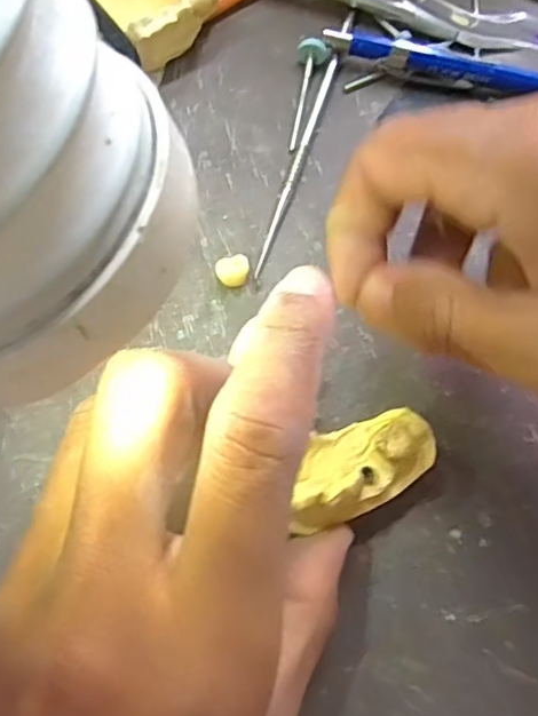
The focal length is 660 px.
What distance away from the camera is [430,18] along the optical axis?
0.260 m

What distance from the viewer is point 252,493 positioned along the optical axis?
0.368ft

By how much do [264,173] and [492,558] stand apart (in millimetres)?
149

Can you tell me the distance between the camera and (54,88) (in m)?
0.076

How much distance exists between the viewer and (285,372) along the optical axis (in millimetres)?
121

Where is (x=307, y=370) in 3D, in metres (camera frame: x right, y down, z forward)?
(0.007, 0.002, 0.124)

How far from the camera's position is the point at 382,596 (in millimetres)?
195

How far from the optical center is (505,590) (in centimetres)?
20.1

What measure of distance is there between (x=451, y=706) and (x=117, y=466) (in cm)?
13.0

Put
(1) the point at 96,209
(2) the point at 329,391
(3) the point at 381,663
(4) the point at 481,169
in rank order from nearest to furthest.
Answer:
(1) the point at 96,209
(4) the point at 481,169
(3) the point at 381,663
(2) the point at 329,391

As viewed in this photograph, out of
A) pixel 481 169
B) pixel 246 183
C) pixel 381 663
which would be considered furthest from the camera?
pixel 246 183

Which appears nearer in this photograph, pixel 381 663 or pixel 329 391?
pixel 381 663

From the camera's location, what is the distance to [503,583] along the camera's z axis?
0.201 metres

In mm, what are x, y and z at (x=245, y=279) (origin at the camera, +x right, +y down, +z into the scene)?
(-8, -27, 221)

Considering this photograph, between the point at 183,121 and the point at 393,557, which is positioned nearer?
the point at 393,557

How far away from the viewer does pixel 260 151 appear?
9.58 inches

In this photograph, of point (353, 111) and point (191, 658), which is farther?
point (353, 111)

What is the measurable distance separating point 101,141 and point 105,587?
0.074 metres

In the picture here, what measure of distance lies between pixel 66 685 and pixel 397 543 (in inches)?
4.60

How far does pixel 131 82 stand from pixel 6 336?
0.134 ft

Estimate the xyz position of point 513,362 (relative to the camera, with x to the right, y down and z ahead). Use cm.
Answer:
(5.3, 0.1, 14.9)

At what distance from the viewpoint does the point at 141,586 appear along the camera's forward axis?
114 mm

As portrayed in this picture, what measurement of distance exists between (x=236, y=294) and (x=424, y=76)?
116 millimetres
